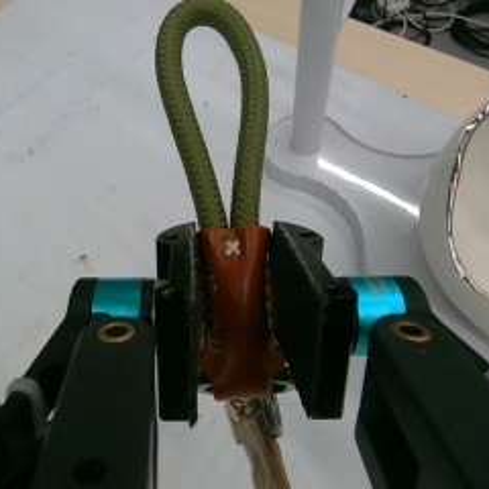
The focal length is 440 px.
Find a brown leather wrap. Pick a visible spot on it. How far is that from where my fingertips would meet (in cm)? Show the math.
Where the fingertips would meet: at (224, 269), depth ≈ 11.2 cm
Brown leather wrap: at (241, 359), depth ≈ 9.5 cm
Forward = object depth - fingertip depth = 9.5 - 11.2 = -1.7 cm
Right of the fingertips ≈ 0.2 cm
Down from the fingertips ≈ 1.8 cm
Straight-line distance = √(forward² + right² + down²) = √((-1.7)² + 0.2² + 1.8²) = 2.5 cm
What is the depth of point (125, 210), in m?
0.31
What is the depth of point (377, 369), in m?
0.07
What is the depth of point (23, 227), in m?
0.32
